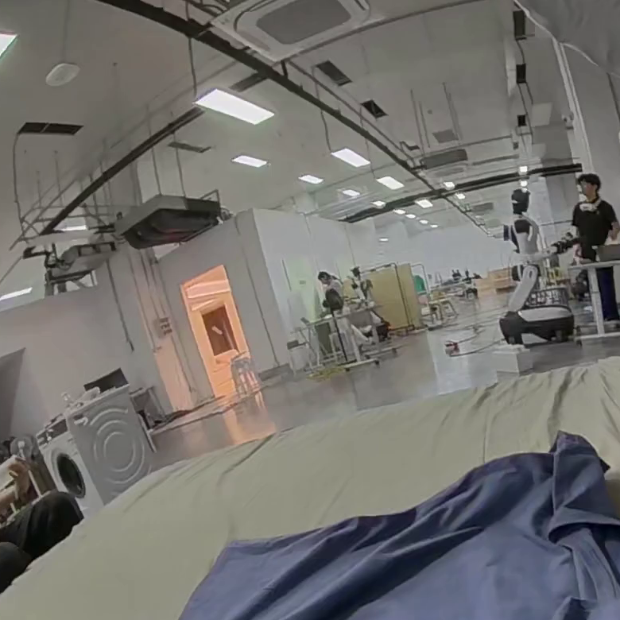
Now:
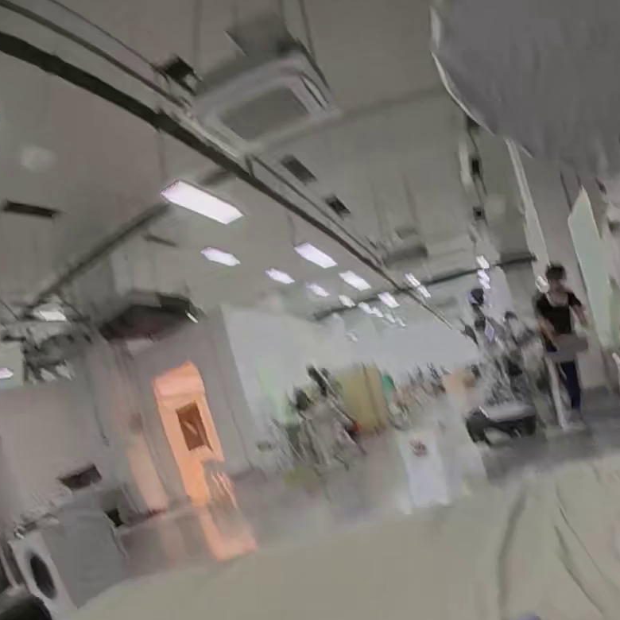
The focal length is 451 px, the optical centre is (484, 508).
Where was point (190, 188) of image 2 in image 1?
[221, 93]
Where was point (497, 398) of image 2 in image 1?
[532, 302]
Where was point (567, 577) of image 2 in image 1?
[617, 445]
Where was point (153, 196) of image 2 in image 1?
[181, 105]
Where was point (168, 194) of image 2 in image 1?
[198, 100]
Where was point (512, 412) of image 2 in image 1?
[549, 316]
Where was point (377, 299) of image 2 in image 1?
[412, 202]
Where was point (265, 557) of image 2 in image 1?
[308, 433]
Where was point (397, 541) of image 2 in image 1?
[444, 415]
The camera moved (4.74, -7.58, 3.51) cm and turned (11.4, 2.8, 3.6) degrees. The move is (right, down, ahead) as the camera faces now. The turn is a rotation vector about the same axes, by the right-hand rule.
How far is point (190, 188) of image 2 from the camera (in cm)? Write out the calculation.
Match in image 1: (221, 93)
Lens distortion: too large to triangulate
Depth ≈ 300.7 cm
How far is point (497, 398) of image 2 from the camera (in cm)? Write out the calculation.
Match in image 1: (532, 302)
Lens distortion: too large to triangulate
Depth ≈ 435.4 cm
